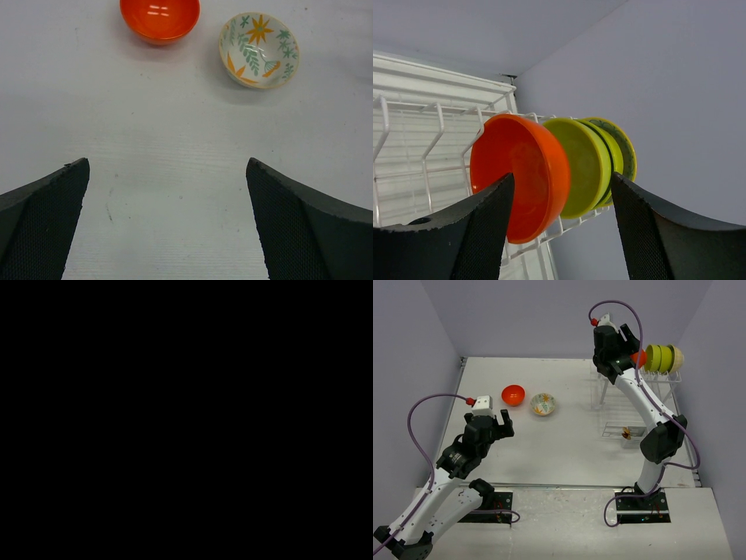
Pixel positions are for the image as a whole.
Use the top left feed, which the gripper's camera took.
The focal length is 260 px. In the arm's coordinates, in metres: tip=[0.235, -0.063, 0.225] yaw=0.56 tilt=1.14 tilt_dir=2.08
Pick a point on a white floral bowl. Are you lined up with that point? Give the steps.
White floral bowl: pixel (258, 49)
Spot straight below the gripper: (151, 197)
Error right in the image ≈ 0.164 m
Error up in the image ≈ 0.233 m
Image right, in the arm's axes = (cos(yaw), sin(yaw)) = (cos(0.56), sin(0.56)) = (0.847, 0.531)
Image up, in the arm's axes = (-sin(yaw), cos(yaw)) = (-0.531, 0.847)
Move = error right * image right + error up * image up = 0.164 * (0.847, 0.531) + 0.233 * (-0.531, 0.847) = (0.015, 0.284) m
Goal = tip + move = (0.235, -0.063) + (0.015, 0.284) = (0.250, 0.221) m
Length of the move = sqrt(0.015^2 + 0.284^2) = 0.284 m
Lined up (within 0.02 m)? 0.284 >= 0.02, so no
